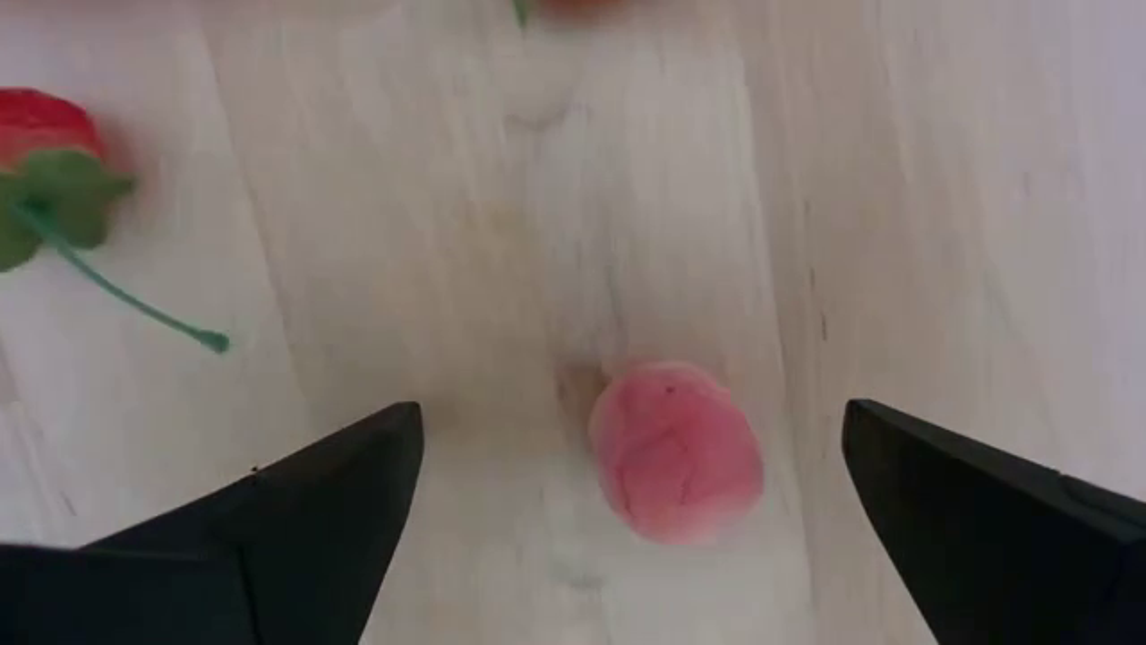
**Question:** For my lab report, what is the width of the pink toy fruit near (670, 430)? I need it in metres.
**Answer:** Looks like 0.028 metres.

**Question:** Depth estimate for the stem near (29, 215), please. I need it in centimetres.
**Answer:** It's 8.8 centimetres away.

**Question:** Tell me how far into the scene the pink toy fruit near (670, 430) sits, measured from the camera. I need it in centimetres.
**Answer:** Looks like 10.0 centimetres.

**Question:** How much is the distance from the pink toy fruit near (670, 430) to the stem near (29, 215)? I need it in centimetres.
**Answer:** About 10.7 centimetres, straight-line.

